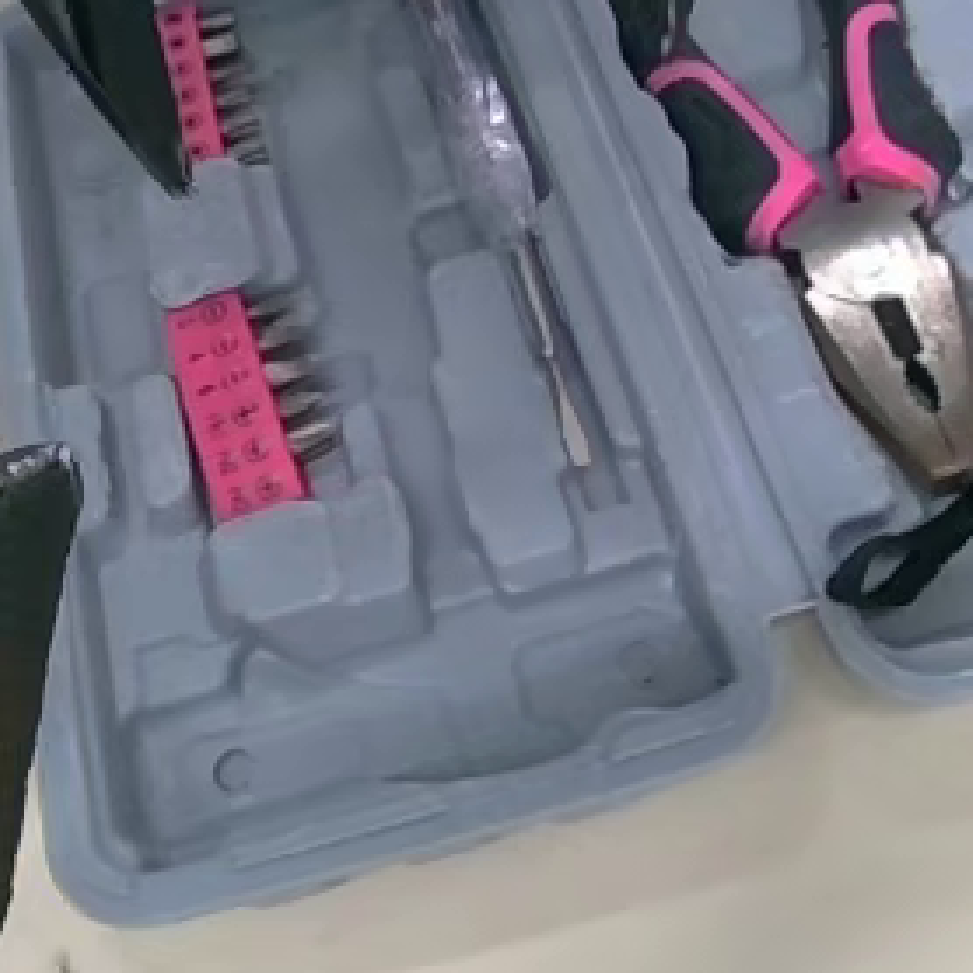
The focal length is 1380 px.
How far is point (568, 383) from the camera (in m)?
0.25
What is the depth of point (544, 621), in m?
0.23
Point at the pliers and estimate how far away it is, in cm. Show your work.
Location: (883, 306)
Edge pixels: (702, 214), (946, 120)
Span in the image = √((946 − 702)² + (214 − 120)²) = 261 px
True span ≈ 4.9 cm
Depth = focal length × true span ÷ span in the image = 1380 × 4.9 ÷ 261 = 25.9 cm
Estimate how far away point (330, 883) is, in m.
0.21
